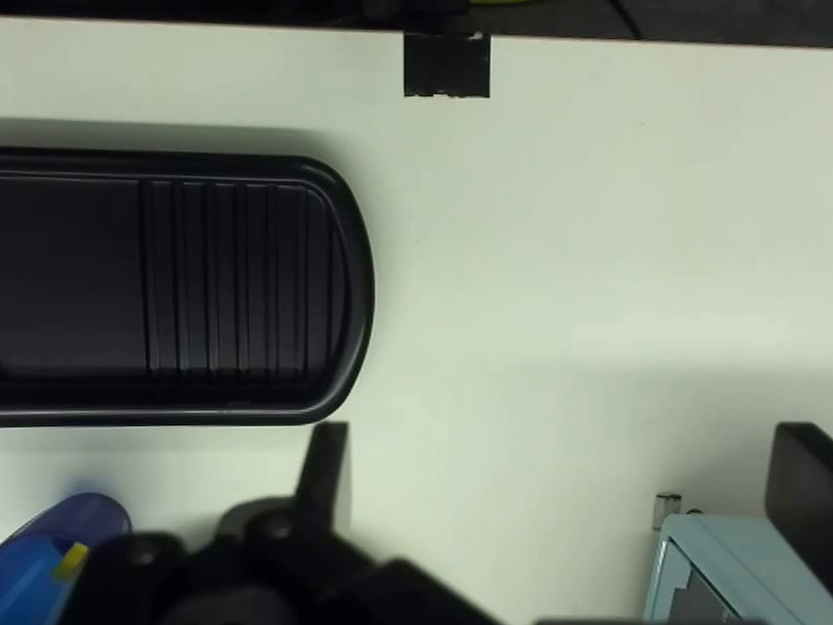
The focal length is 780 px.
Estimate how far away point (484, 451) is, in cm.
51.1
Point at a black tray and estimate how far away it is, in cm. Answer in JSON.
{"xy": [132, 288], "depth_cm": 45.9}
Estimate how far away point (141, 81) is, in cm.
43.5
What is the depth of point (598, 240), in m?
0.485
